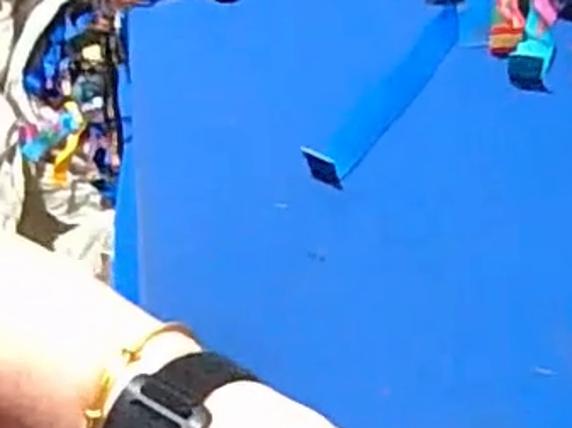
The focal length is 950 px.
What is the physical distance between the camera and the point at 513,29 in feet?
1.890

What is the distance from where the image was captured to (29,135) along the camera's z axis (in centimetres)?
124.8

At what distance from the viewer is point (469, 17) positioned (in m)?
0.609

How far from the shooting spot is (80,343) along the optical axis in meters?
0.345

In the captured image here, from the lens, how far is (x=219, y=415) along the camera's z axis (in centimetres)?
32.2

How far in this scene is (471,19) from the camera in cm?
60.8

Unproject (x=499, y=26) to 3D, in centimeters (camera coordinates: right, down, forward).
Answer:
(13.0, -11.3, 58.3)

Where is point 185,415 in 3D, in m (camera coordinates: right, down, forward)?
(-0.034, 0.069, 0.318)

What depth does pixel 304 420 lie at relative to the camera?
333 millimetres

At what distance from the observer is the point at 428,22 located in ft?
2.010

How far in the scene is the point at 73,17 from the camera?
4.276 feet
